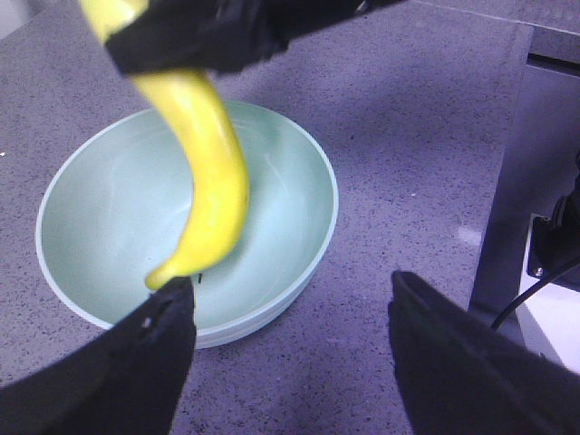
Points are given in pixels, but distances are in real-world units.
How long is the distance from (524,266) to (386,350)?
0.855 ft

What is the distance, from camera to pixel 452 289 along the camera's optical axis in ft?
1.181

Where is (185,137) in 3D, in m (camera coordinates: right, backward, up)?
(-0.062, -0.263, 0.037)

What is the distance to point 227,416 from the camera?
29.9cm

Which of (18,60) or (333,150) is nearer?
(333,150)

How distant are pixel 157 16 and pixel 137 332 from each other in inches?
6.88

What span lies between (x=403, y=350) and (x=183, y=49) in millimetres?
175

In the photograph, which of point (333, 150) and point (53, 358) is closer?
point (53, 358)

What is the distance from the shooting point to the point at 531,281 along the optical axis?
483mm

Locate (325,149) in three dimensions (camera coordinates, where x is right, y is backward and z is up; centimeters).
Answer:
(3.6, -45.4, 5.0)

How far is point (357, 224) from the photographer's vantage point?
0.397 meters

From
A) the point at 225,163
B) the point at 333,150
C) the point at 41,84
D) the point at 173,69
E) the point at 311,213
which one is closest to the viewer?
the point at 173,69

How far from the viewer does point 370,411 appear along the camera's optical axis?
0.302 metres

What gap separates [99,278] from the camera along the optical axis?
0.996ft

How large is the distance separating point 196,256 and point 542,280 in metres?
0.318

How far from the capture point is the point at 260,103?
497 millimetres

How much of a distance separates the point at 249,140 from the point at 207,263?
121mm

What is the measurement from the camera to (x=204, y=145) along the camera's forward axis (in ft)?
0.864

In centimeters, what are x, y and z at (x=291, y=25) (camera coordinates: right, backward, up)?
(0.0, -22.6, 8.7)

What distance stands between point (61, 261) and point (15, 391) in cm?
23.6

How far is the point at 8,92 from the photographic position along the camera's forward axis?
0.500 metres

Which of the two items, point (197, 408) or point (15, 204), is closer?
point (197, 408)

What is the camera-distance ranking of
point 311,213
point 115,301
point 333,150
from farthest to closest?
point 333,150
point 311,213
point 115,301
